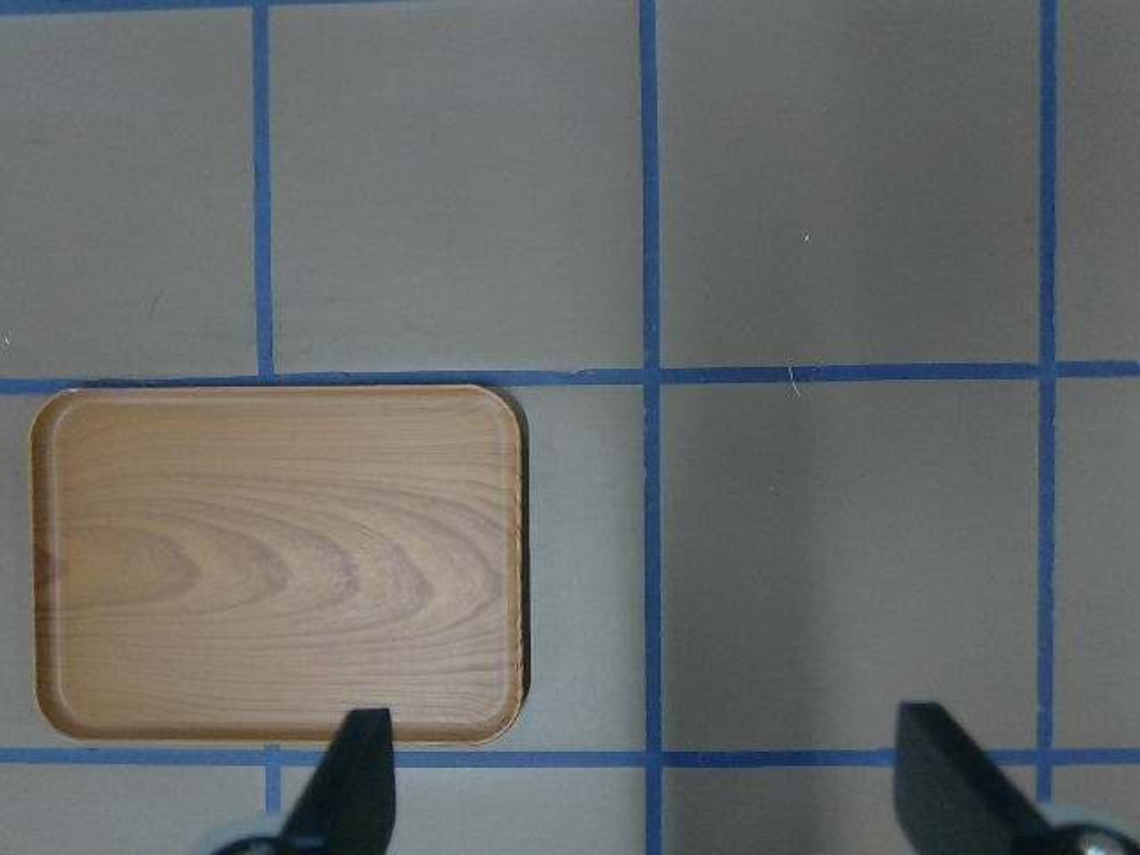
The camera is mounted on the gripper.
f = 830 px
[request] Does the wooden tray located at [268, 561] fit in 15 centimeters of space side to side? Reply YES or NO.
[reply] NO
